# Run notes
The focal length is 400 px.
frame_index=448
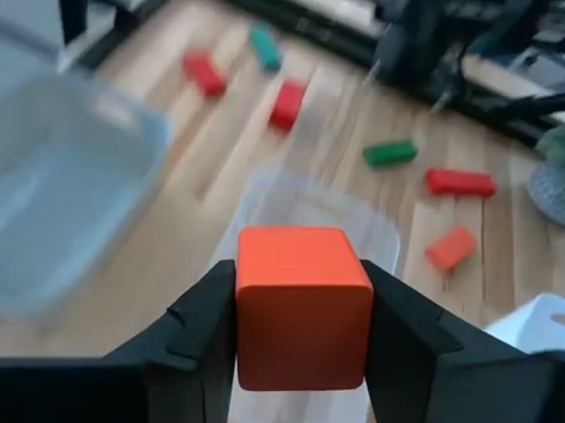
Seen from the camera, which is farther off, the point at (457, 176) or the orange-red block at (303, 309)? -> point at (457, 176)
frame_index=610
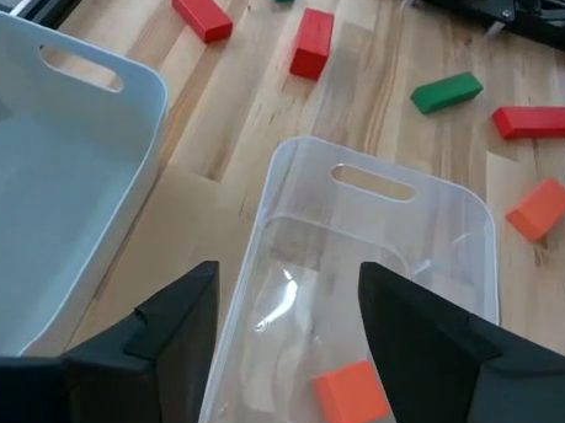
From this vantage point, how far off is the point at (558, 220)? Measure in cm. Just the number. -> 36.8
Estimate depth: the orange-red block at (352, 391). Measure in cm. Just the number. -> 22.7
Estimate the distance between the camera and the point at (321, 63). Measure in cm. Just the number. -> 36.3
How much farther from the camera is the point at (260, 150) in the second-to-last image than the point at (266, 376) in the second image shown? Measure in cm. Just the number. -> 20.9
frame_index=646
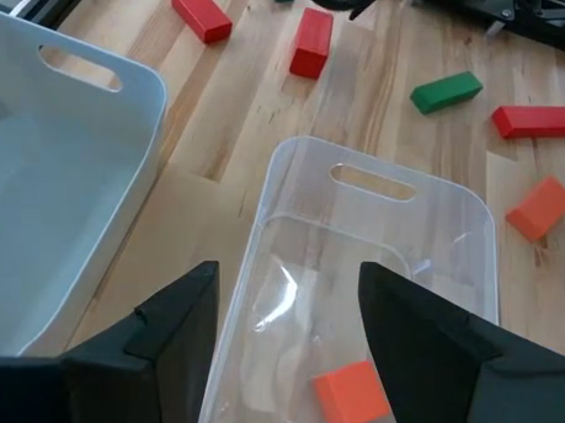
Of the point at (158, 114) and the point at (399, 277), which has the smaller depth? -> point at (399, 277)
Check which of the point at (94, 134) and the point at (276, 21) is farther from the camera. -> point at (276, 21)
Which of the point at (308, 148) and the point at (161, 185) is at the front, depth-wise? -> point at (308, 148)
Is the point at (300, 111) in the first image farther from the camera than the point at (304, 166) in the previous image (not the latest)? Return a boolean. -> True
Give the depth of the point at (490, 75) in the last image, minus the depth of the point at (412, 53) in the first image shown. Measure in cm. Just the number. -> -13.2
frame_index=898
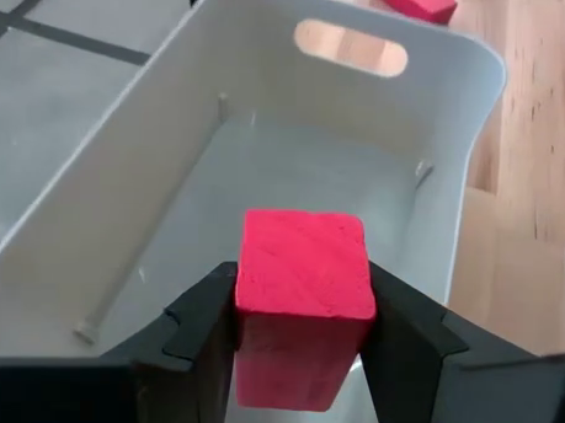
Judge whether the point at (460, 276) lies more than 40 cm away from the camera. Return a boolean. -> False
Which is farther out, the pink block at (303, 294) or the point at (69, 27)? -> point at (69, 27)
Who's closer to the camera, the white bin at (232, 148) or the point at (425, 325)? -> point at (425, 325)
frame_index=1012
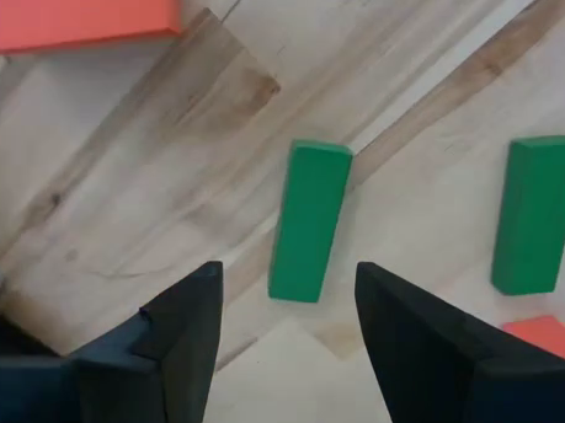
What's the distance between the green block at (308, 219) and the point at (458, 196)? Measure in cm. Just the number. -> 7.7
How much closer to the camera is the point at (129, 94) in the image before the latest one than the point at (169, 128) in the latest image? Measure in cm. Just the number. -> 2.6
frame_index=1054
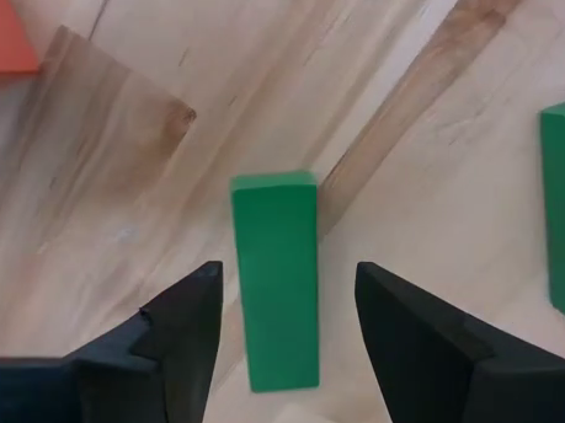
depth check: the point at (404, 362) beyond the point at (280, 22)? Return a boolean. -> False
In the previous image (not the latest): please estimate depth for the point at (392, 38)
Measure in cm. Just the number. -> 16.7
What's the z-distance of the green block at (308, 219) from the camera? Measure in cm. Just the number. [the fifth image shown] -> 18.0
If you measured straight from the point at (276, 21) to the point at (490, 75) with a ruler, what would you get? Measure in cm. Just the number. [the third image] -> 23.8
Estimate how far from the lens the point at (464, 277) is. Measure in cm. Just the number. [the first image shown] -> 45.0
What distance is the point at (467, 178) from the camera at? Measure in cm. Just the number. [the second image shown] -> 36.5
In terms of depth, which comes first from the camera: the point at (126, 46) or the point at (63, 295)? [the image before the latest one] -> point at (126, 46)
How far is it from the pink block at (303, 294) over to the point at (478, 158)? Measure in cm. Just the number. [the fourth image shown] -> 21.1
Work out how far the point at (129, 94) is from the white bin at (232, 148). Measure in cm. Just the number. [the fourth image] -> 9.1
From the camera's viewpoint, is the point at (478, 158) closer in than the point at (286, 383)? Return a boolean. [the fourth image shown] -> False
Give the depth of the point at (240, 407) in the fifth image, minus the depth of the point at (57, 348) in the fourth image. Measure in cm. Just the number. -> 9.2
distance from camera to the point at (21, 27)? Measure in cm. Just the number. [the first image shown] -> 153.1
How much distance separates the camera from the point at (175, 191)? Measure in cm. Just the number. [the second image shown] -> 29.3
